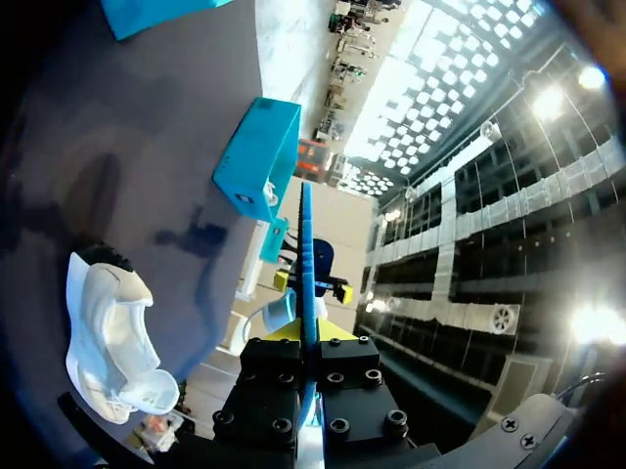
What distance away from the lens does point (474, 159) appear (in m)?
4.151

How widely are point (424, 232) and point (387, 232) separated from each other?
194.0 cm

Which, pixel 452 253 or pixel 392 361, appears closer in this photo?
pixel 452 253

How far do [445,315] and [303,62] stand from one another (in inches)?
244.79

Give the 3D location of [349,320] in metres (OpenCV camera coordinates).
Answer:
(0.453, 0.963, 2.282)

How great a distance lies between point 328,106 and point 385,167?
121.16 inches

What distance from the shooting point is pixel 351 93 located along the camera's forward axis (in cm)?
528.1

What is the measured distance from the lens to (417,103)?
469.0 centimetres

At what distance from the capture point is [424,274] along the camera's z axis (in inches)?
205.36

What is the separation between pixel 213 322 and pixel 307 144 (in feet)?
14.349

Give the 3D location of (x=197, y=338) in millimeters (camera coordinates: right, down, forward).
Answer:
(-409, 356, 599)

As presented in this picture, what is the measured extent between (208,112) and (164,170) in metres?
0.155

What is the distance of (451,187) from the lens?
4.890 metres

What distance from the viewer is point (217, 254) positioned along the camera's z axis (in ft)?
2.148

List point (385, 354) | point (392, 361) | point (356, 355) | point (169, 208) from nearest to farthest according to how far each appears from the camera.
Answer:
1. point (356, 355)
2. point (169, 208)
3. point (392, 361)
4. point (385, 354)

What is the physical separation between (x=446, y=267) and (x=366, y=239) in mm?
3180

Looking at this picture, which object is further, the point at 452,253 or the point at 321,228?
the point at 452,253

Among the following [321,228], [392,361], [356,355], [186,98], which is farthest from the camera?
[392,361]

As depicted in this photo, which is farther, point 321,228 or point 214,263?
point 321,228

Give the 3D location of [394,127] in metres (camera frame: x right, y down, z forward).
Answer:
(2.755, -3.700, 5.722)

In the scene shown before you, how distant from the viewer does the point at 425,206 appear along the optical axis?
6049mm

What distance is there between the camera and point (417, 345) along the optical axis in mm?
4333

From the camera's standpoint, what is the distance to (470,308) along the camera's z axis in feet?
10.353
